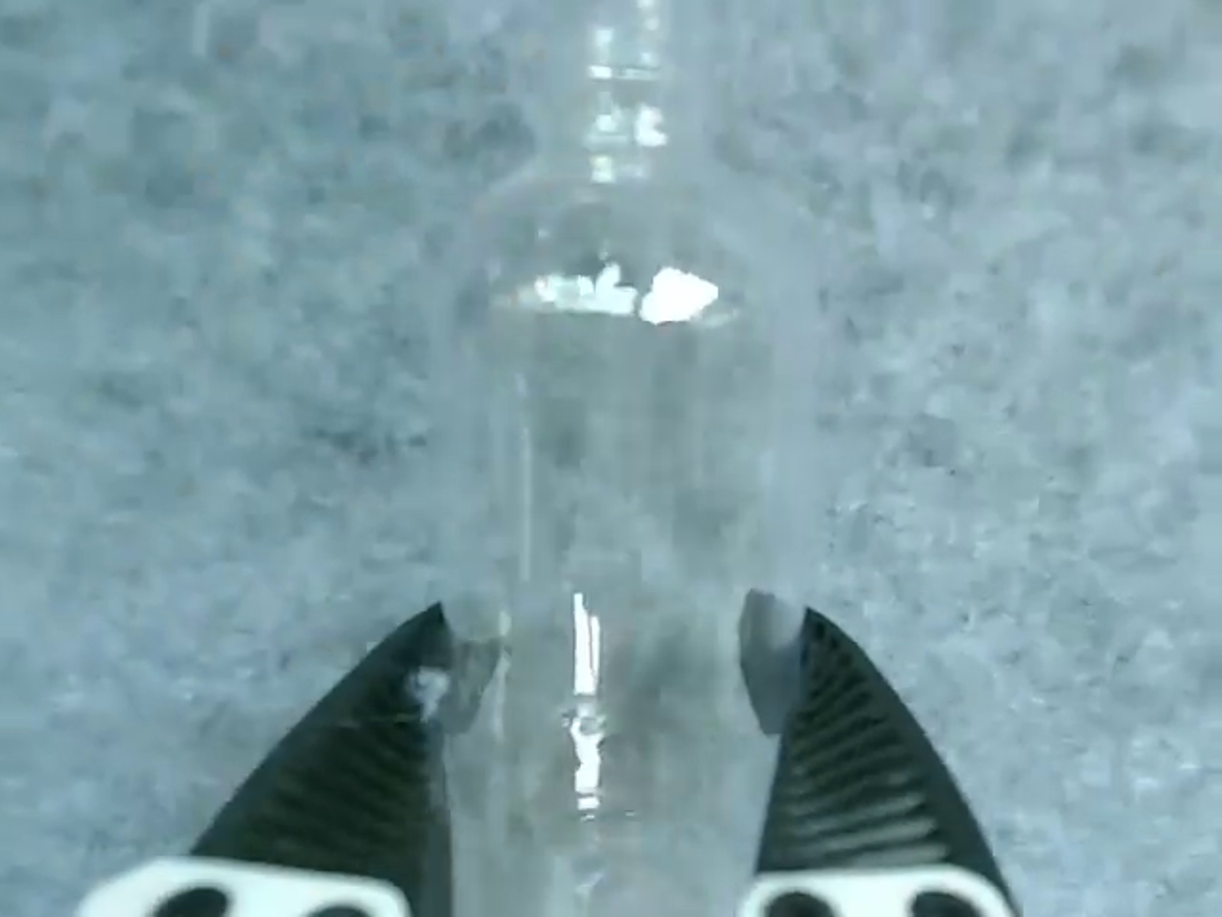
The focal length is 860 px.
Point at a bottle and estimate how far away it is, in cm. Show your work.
Pixel: (617, 367)
Opposite edges: (443, 433), (786, 476)
Apparent size = sqrt((786 - 443)^2 + (476 - 433)^2) = 346 px
Physical size ≈ 4.7 cm
Distance from the camera = focal length * physical size / apparent size = 860 * 4.7 / 346 = 11.7 cm
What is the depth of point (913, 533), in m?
0.123
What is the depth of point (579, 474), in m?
0.116
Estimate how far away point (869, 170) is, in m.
0.108
